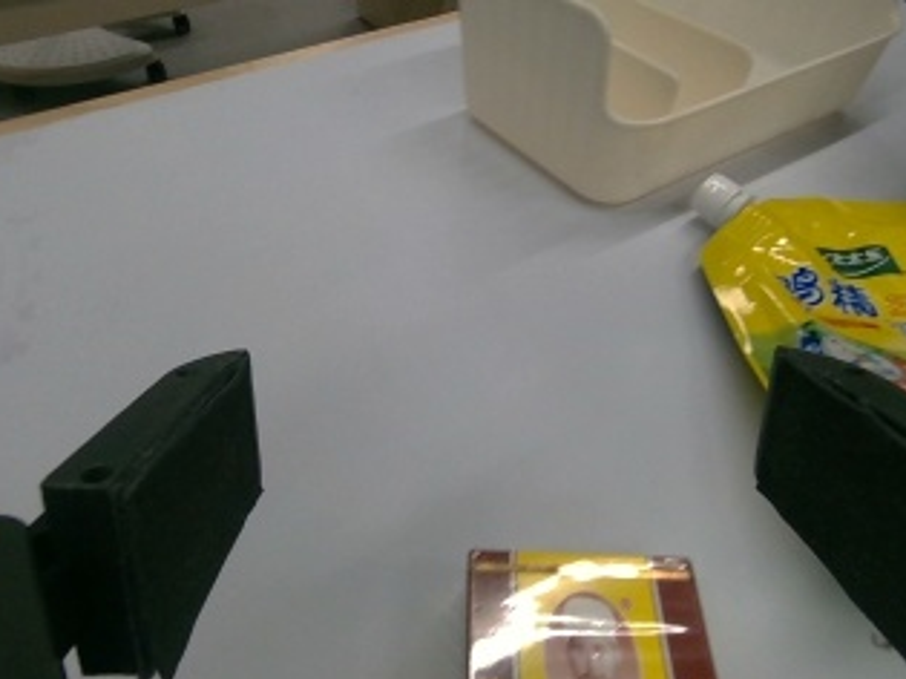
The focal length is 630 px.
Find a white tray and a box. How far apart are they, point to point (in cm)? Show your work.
White tray: at (628, 90), depth ≈ 29.2 cm
Box: at (585, 620), depth ≈ 15.2 cm
Gap in the image plane ≈ 19.4 cm
Depth gap = 29.2 - 15.2 = 14.0 cm
Total distance = √(gap in the image plane² + depth gap²) = √(19.4² + 14.0²) = 23.9 cm
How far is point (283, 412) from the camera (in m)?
0.222
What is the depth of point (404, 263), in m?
0.278
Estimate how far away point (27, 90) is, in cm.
161.5
